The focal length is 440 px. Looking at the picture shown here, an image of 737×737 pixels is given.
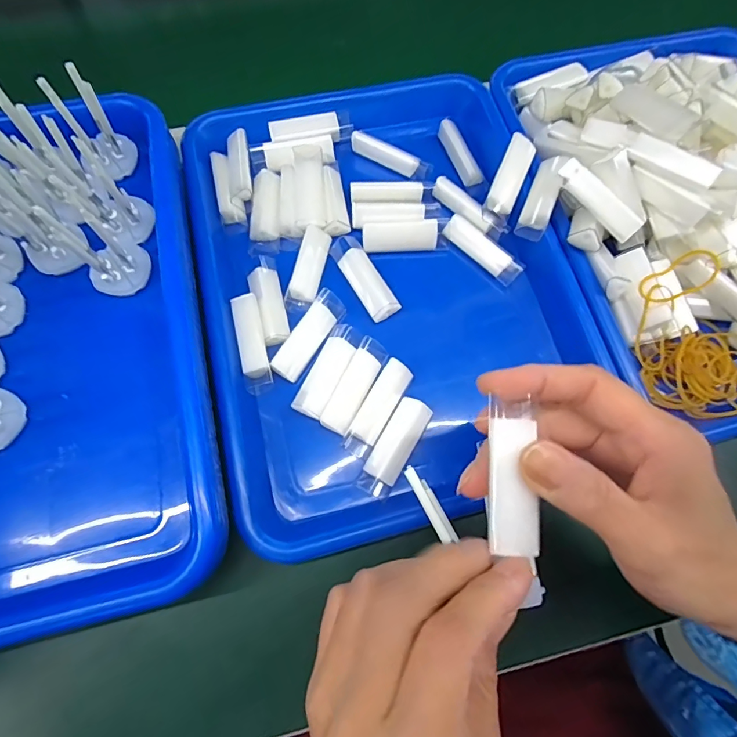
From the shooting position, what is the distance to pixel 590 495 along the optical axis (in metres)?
0.171

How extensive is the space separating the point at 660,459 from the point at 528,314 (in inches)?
6.53

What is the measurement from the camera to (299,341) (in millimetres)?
299

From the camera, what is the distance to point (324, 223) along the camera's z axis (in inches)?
12.77

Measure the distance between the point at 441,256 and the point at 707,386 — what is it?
20.1 centimetres

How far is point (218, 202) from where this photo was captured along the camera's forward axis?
0.327 meters

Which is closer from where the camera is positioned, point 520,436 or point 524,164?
point 520,436

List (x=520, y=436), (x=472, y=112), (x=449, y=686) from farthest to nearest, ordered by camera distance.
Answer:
(x=472, y=112), (x=520, y=436), (x=449, y=686)

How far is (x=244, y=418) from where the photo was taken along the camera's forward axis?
27.4 cm

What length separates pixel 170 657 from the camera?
253mm

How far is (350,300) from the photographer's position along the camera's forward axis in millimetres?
316

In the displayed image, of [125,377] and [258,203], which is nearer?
[125,377]

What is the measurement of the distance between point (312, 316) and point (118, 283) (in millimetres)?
126

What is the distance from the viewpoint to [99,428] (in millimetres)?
265

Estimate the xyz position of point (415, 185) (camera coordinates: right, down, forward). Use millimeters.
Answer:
(36, -139, 334)

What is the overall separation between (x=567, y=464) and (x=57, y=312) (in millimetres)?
313

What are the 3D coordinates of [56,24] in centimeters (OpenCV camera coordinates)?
(-64.8, -71.4, 91.1)

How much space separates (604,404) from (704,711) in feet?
0.647

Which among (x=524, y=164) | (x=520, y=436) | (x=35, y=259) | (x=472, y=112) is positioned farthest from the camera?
(x=472, y=112)

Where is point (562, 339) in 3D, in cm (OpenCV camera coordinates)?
(13.6, -2.0, 30.8)

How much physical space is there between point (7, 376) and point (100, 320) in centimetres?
6.2

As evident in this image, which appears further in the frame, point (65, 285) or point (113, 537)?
point (65, 285)

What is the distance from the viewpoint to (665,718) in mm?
260
